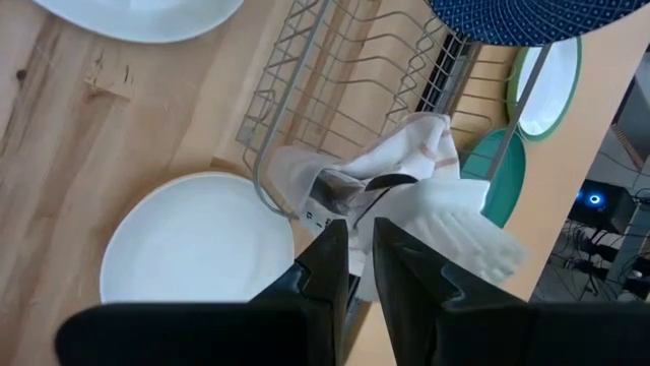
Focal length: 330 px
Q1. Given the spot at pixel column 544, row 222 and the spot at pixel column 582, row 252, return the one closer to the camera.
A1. The spot at pixel column 544, row 222

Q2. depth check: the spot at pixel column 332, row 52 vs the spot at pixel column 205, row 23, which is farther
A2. The spot at pixel column 332, row 52

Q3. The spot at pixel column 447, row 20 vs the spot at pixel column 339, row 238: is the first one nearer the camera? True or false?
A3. False

